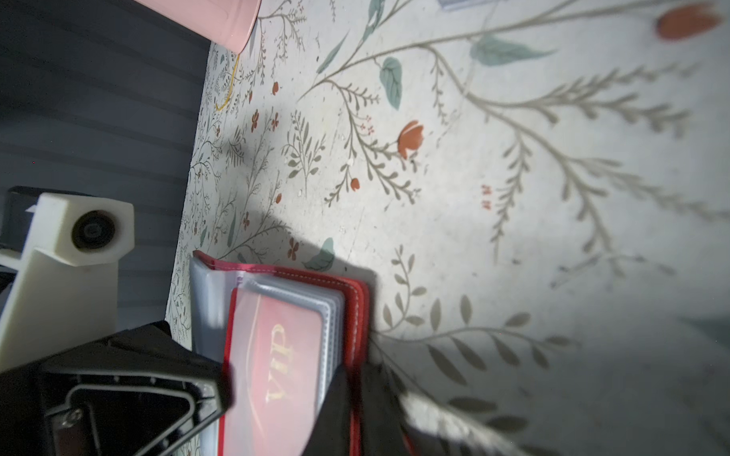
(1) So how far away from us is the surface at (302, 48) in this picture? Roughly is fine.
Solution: 17 centimetres.
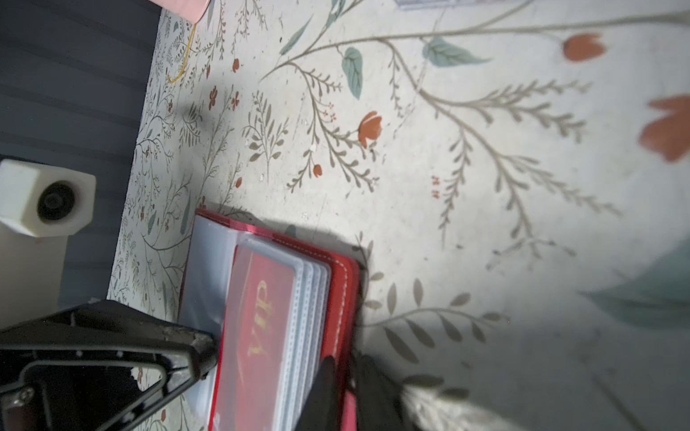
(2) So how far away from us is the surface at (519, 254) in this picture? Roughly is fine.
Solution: 7 centimetres.
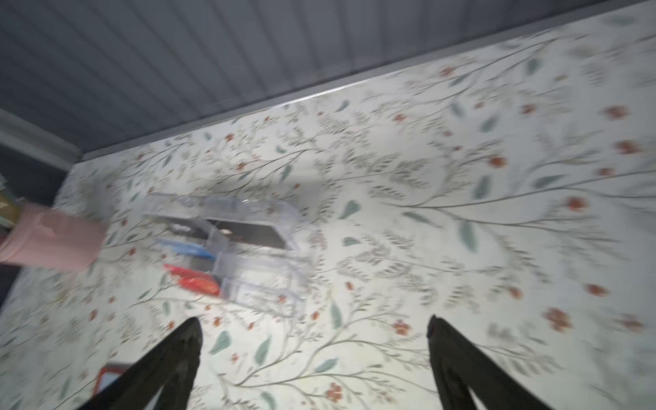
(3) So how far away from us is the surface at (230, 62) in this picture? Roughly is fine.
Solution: 39 centimetres.
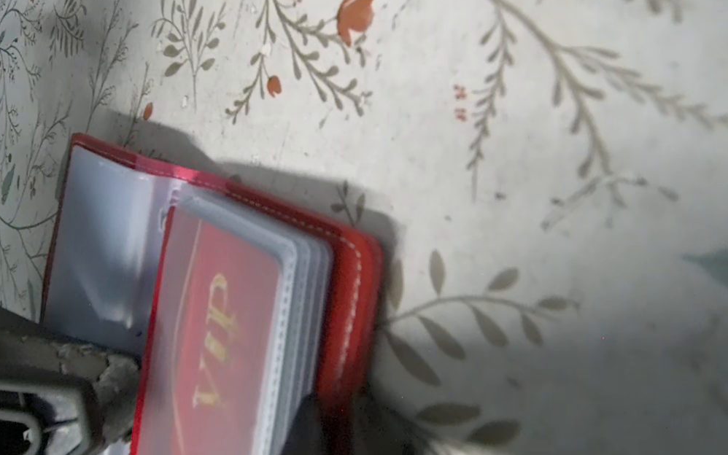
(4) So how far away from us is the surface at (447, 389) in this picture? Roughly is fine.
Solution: 9 centimetres.
